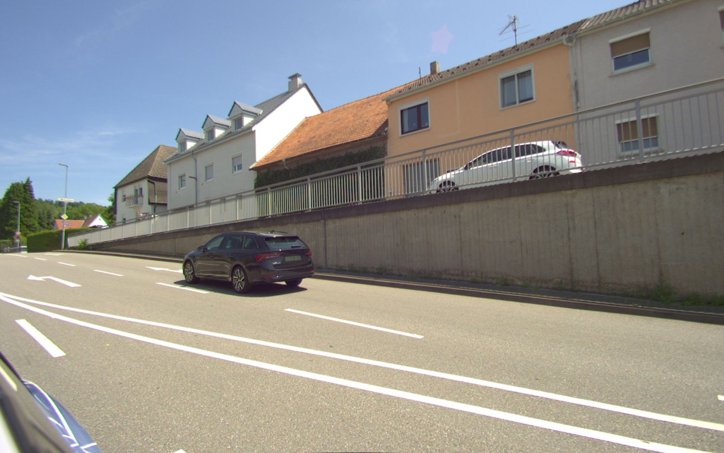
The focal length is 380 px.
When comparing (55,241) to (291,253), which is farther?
(55,241)

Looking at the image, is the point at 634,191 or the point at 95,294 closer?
the point at 634,191

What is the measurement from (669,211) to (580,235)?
152 cm

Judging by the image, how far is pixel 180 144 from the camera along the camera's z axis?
34.2 metres

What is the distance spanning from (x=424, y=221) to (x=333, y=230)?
3.54 meters

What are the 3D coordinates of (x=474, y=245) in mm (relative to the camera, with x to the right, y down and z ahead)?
(2977, 502, 9469)

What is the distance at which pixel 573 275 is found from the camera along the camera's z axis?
796 cm

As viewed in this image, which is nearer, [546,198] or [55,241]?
[546,198]

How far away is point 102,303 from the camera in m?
7.86

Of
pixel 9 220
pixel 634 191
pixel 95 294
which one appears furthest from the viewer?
pixel 9 220

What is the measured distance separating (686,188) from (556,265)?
2622 mm

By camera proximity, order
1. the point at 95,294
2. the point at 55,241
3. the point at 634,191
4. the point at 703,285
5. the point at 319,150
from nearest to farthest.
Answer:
the point at 703,285
the point at 634,191
the point at 95,294
the point at 319,150
the point at 55,241

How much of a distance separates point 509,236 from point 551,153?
8.08ft

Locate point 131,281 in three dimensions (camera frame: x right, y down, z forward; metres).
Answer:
(-6.90, 1.67, 11.56)

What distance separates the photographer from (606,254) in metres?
7.62

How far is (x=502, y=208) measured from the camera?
9.03 metres

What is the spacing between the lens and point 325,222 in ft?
42.6

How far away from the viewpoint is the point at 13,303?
807cm

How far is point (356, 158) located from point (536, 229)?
13.6 metres

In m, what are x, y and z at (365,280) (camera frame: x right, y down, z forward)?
(0.24, 1.47, 10.36)

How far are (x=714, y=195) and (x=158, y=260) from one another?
20969 mm

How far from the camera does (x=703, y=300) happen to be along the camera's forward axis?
6.59 m

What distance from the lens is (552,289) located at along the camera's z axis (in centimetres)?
820
